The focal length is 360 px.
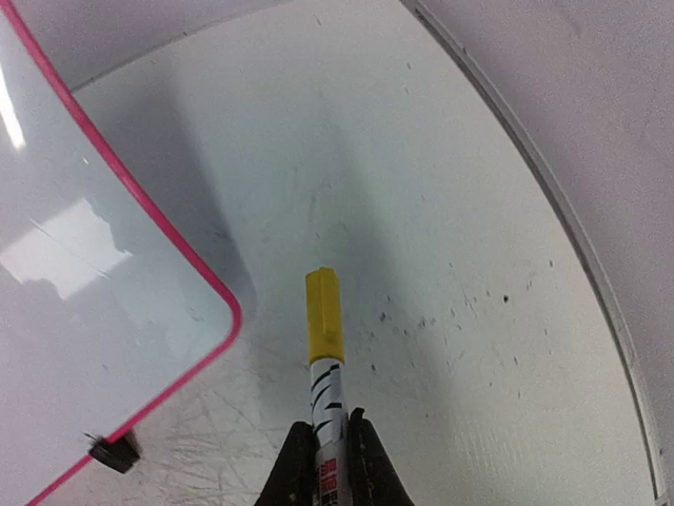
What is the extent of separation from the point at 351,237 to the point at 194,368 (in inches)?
5.50

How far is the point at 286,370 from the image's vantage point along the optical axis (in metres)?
0.230

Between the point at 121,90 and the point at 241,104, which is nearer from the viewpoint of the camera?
the point at 241,104

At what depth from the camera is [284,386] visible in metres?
0.226

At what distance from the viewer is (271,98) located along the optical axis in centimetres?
32.2

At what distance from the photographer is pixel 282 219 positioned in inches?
10.64

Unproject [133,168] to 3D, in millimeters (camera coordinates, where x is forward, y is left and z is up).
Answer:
(313, 191, 85)

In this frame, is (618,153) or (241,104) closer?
(618,153)

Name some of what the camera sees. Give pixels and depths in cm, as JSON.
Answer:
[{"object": "marker", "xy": [328, 359], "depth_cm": 10.2}]

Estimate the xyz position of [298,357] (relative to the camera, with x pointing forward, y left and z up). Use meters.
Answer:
(0.232, 0.020, -0.067)

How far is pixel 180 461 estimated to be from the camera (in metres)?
0.211

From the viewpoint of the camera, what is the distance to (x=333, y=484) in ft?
0.236

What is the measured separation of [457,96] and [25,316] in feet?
1.208

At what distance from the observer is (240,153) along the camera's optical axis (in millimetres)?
300

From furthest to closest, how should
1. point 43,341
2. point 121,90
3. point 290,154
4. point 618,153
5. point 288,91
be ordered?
point 121,90 → point 288,91 → point 290,154 → point 618,153 → point 43,341

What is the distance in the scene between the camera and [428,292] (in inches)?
9.40

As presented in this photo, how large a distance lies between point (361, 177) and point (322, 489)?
23.6 centimetres

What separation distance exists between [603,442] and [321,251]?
0.253m
